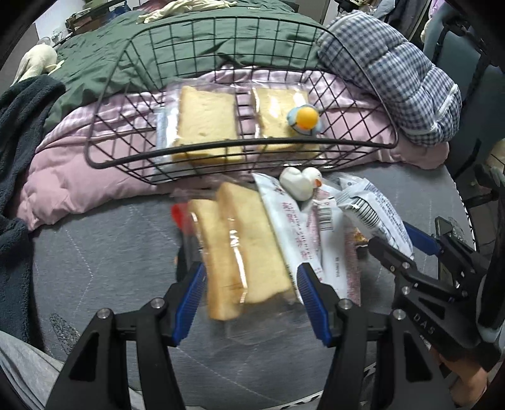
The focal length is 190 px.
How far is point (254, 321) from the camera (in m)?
0.198
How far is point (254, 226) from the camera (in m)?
0.188
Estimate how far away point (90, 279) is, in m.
0.185
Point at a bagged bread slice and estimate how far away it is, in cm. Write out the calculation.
Pixel: (267, 276)
Edges: (238, 185), (270, 297)
Span in pixels = √((270 − 238)² + (297 − 185)²) = 116 px
True span ≈ 11.7 cm
Distance from the camera = focal length × true span ÷ span in pixels = 190 × 11.7 ÷ 116 = 19.2 cm
